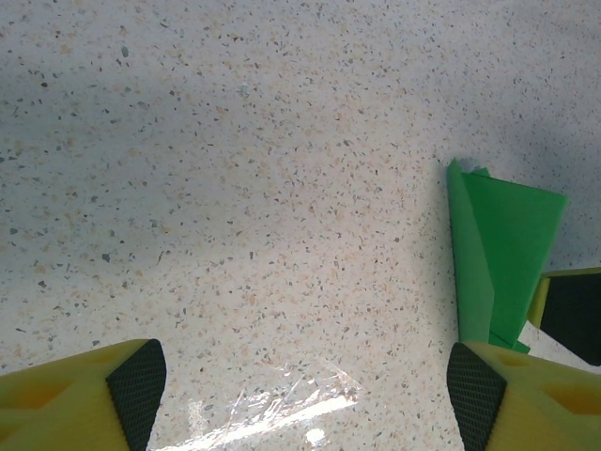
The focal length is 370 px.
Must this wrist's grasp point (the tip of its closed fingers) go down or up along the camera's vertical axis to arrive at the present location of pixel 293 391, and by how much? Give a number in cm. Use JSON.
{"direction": "down", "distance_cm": 6.2}

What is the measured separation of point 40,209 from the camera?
0.17m

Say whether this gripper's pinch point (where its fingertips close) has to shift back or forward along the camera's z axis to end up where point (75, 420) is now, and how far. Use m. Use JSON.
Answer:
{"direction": "back", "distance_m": 0.033}

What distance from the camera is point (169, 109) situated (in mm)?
194

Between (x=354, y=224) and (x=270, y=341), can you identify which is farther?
(x=354, y=224)

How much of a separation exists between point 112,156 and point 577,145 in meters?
0.41

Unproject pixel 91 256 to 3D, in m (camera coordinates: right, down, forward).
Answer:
(-0.099, 0.015, 0.173)

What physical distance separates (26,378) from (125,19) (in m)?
0.18

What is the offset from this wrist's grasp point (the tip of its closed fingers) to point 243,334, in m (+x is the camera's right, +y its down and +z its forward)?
(-0.032, 0.026, 0.108)

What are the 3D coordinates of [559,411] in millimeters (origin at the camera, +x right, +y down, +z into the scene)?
(43, 31, 60)

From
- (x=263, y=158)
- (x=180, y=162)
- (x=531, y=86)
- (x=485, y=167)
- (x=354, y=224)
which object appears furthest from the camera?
(x=531, y=86)

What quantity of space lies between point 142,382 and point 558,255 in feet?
1.20

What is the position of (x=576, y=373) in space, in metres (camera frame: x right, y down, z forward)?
(0.054, 0.029, 0.071)

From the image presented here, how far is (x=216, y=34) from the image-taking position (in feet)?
0.68

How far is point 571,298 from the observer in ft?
0.76

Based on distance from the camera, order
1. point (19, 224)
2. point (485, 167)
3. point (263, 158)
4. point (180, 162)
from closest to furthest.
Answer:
point (19, 224) < point (180, 162) < point (263, 158) < point (485, 167)

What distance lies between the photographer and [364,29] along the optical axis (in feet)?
0.84

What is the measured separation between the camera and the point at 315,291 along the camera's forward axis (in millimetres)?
221

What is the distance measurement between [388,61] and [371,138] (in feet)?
0.20

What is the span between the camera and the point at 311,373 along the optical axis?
0.709 ft

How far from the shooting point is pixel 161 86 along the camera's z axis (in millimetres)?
193

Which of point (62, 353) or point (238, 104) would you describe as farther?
point (238, 104)

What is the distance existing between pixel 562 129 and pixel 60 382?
1.402ft

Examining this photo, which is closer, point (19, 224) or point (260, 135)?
point (19, 224)

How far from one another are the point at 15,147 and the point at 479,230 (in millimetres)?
274

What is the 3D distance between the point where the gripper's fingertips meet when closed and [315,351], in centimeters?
13.2

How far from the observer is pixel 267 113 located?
0.715 feet
